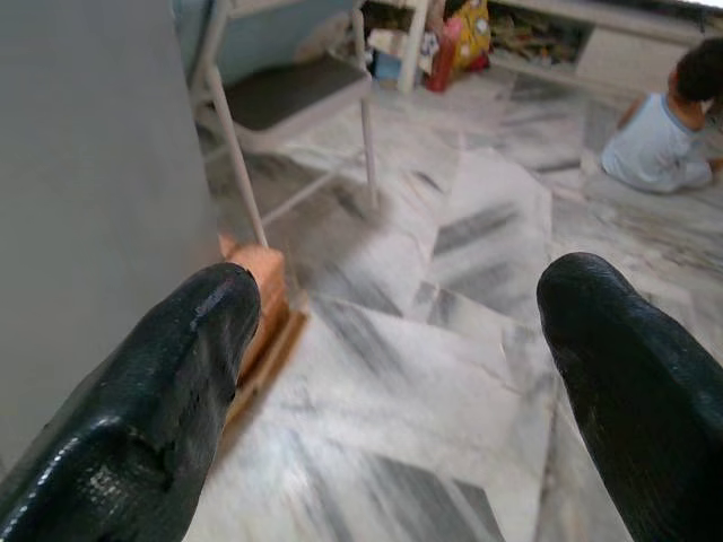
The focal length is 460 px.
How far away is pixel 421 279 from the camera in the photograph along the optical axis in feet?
3.636

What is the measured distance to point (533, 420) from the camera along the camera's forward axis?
89.1 cm

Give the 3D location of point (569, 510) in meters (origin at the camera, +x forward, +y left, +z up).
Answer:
(0.794, -0.361, -0.422)

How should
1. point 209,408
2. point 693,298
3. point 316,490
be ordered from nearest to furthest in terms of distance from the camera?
point 209,408 → point 316,490 → point 693,298

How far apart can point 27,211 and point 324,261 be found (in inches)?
30.07

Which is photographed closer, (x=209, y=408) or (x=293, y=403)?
(x=209, y=408)

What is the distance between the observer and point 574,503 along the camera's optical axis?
0.803 m

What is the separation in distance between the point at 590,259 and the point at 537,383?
0.939 meters

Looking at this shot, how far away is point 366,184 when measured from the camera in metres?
1.338

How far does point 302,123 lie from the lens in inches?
33.55

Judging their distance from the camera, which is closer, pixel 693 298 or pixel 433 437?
pixel 433 437

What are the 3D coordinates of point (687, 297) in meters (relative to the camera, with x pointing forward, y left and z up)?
(1.166, -0.832, -0.074)

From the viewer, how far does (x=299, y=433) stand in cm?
83.1

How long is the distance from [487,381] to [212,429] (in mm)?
926

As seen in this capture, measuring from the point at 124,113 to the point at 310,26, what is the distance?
500 millimetres

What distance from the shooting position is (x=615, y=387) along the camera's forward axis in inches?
2.93

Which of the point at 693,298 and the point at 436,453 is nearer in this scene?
the point at 436,453

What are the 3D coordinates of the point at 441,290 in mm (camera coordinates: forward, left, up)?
(1089, -188, -54)

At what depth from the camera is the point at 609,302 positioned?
0.080 metres

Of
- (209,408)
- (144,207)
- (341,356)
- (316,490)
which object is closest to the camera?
(209,408)

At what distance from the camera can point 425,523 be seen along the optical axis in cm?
75.8

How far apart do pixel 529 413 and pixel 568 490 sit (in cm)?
14.4

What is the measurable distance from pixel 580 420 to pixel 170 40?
57.4 cm
